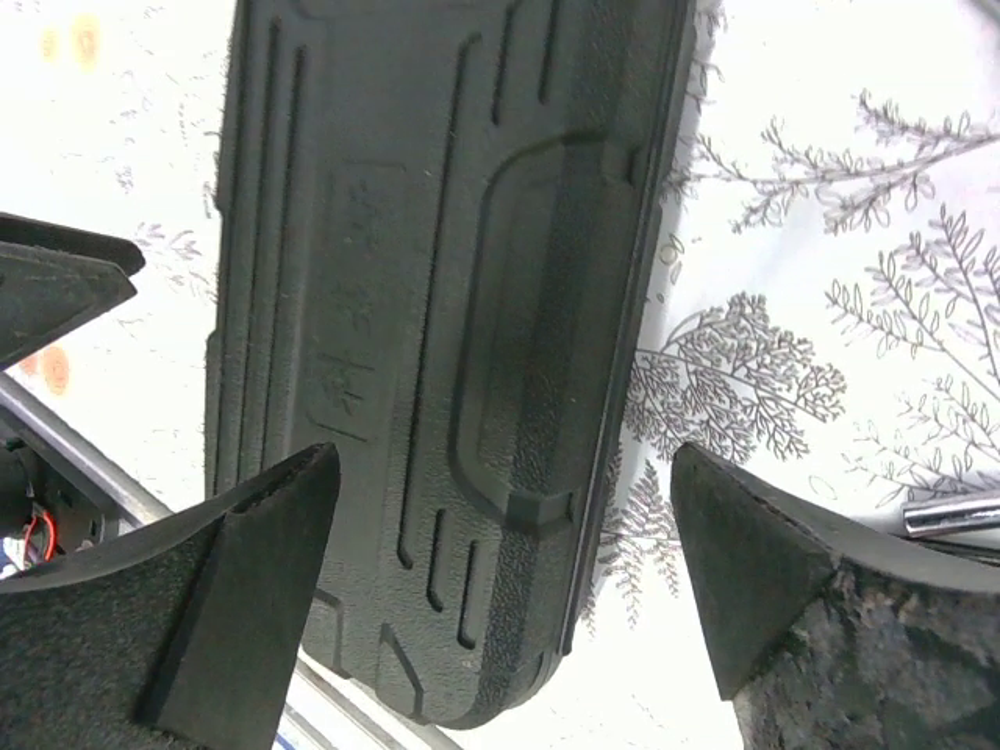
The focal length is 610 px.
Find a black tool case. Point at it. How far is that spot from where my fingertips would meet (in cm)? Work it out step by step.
Where the fingertips would meet: at (502, 458), depth ≈ 14.9 cm
Black tool case: at (442, 164), depth ≈ 15.6 cm
Forward = object depth - fingertip depth = 15.6 - 14.9 = 0.7 cm
Right of the fingertips ≈ -1.5 cm
Down from the fingertips ≈ -7.4 cm
Distance = √(forward² + right² + down²) = √(0.7² + (-1.5)² + (-7.4)²) = 7.6 cm
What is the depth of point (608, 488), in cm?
20.9
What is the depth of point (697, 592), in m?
0.130
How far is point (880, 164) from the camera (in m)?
0.165
